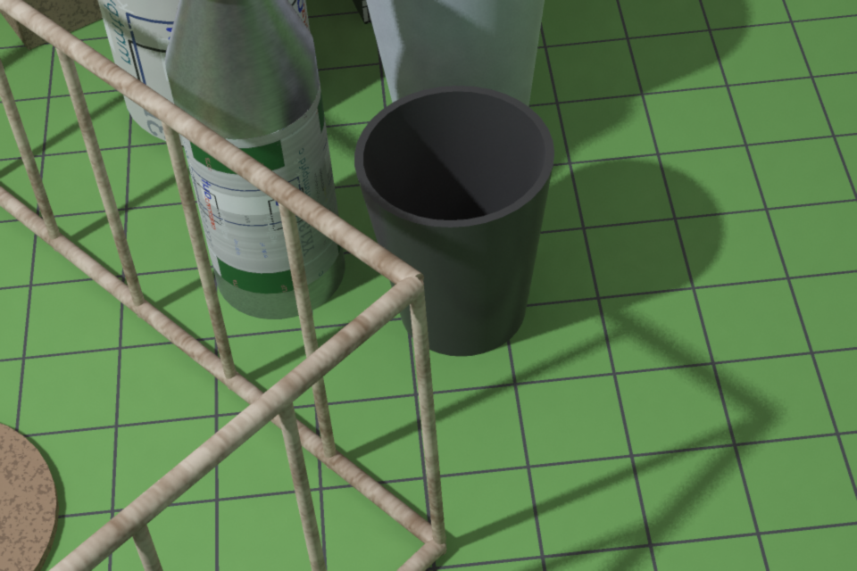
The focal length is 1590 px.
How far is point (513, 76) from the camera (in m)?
0.612
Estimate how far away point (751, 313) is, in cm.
58.4
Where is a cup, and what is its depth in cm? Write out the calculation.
Position in the image: (459, 178)
Endpoints: (365, 202), (539, 235)
Span in pixels = √((539 − 365)² + (235 − 202)²) = 177 px
Physical span ≈ 6.2 cm
Depth = focal length × physical span ÷ span in pixels = 1590 × 6.2 ÷ 177 = 55.7 cm
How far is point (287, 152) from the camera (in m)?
0.534
